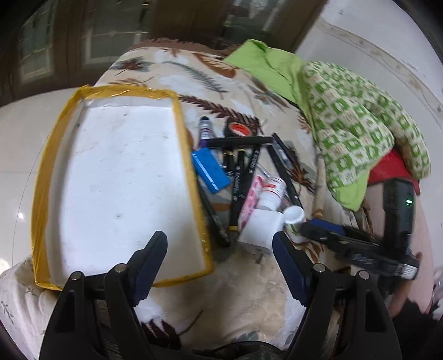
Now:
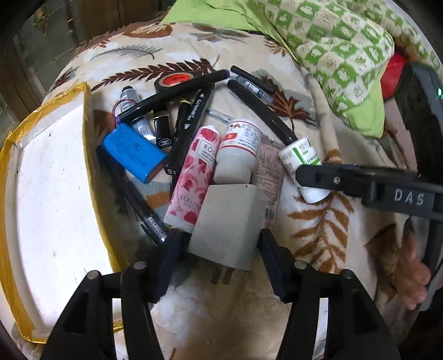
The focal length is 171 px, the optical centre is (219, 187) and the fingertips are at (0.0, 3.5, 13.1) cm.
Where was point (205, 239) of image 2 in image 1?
[251, 237]
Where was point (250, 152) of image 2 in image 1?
[280, 199]
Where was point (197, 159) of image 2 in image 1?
[255, 193]
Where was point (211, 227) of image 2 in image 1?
[257, 230]
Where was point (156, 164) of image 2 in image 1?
[224, 185]
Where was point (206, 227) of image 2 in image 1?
[253, 231]
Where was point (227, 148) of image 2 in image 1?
[269, 192]
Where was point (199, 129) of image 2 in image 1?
[256, 175]
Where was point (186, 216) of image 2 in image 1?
[242, 223]
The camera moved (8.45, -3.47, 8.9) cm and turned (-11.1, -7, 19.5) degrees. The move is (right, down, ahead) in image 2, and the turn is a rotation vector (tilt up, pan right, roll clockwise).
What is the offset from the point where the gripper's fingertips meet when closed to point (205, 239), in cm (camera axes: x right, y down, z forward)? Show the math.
Same point in image 1: (251, 237)
Lens distortion: small
Corrected for the turn = (251, 237) rotated by (11.1, 7, -19.5) degrees = (281, 187)
Disparity in x = 281 − 205 = 76 px
Pixels from centre = 281 − 219 = 62 px
Depth = (focal length × move right − pixels from centre × move ahead) / disparity = (171 × 8.45 − 62 × 8.9) / 76 = (1444.95 − 551.8) / 76 = 893.15 / 76 = 11.8 cm
Right of the camera ≈ -1.1 cm
Down from the camera ≈ 3.7 cm
Offset = (right, down, depth) − fingertips = (-1.1, 3.7, 11.8) − (0.0, 3.5, 13.1) = (-1.1, 0.2, -1.3) cm
Would closing now pinch that exact spot? yes
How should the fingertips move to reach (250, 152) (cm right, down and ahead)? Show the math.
Same point in image 1: (280, 199)
Lens distortion: too large to triangulate
Depth by eye ≈ 13.6 cm
Right of the camera = (x − centre x) × depth / focal length = (250 − 219) × 13.6 / 171 = 2.5 cm
Down from the camera = (y − centre y) × depth / focal length = (152 − 187) × 13.6 / 171 = -2.8 cm
Offset = (right, down, depth) − fingertips = (2.5, -2.8, 13.6) − (0.0, 3.5, 13.1) = (2.5, -6.3, 0.5) cm
Would closing now pinch that exact spot? no
